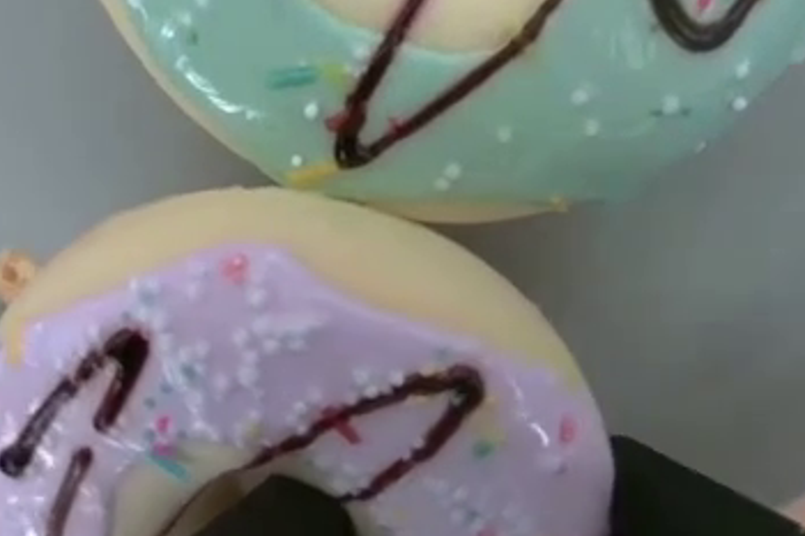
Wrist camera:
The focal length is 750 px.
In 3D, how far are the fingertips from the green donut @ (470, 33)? about 2.4 in
